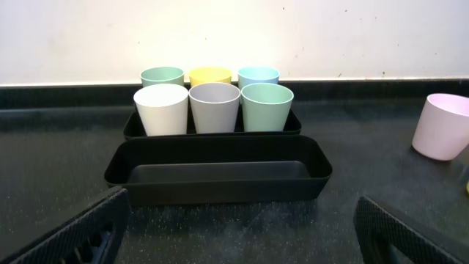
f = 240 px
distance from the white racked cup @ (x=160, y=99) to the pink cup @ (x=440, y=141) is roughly 42.0 cm
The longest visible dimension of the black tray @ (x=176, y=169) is 25.9 cm.
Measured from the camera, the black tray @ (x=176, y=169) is 33.3 cm away.
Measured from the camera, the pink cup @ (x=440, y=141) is 34.6 cm away.
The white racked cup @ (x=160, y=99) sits 35.6 cm from the camera.
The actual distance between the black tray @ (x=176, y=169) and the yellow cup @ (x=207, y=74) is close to 18.8 cm.
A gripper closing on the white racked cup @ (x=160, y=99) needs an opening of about 6.6 cm.
